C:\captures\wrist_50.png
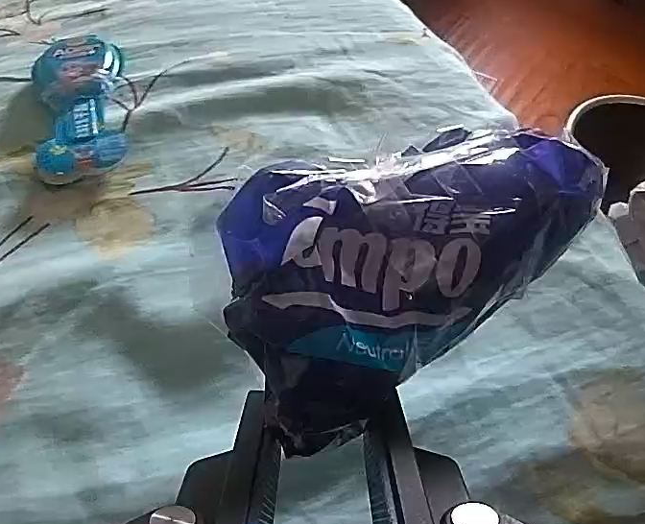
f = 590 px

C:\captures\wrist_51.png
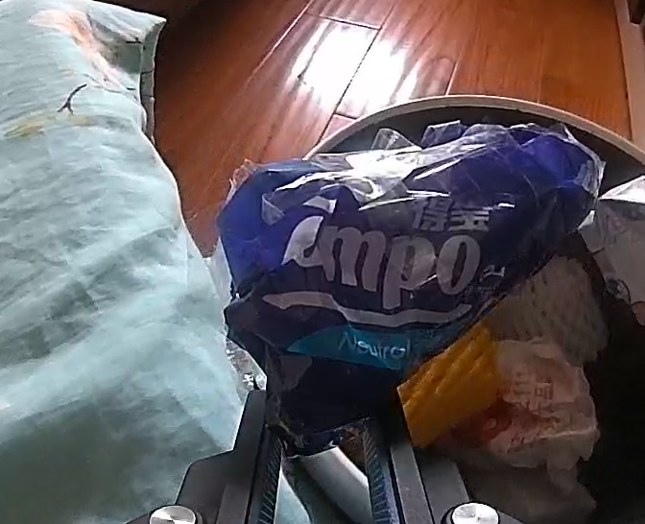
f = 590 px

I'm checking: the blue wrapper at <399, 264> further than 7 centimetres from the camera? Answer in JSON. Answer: {"answer": true}
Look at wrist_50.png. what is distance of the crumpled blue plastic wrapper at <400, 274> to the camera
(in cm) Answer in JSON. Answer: {"answer_cm": 10.3}
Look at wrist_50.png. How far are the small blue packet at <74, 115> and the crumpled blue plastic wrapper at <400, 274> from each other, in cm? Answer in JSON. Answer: {"answer_cm": 17.4}
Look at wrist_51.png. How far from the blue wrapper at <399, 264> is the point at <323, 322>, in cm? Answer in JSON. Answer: {"answer_cm": 1.9}
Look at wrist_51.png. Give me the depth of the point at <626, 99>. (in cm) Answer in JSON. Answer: {"answer_cm": 103.3}
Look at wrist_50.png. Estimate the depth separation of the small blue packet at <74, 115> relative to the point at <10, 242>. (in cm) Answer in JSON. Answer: {"answer_cm": 3.3}
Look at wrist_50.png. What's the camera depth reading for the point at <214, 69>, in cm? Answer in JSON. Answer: {"answer_cm": 26.1}
